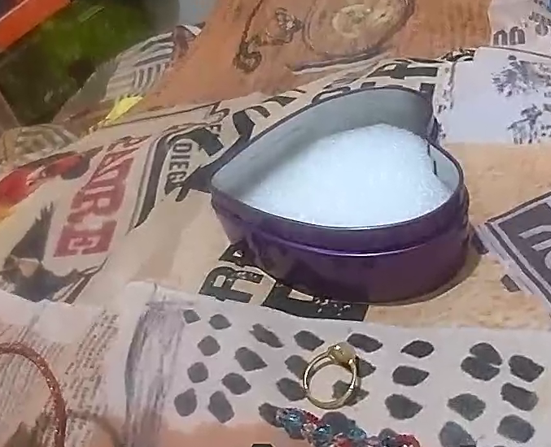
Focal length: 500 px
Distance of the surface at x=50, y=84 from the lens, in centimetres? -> Looks like 155.1 centimetres.
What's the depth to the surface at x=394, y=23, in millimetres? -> That's 510 millimetres.
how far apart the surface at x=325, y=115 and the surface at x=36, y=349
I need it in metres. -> I get 0.180 metres.
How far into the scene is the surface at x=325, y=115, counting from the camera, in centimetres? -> That's 22.8 centimetres.
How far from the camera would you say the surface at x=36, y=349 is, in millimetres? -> Somewhere near 230 millimetres.
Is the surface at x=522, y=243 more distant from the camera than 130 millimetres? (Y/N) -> Y
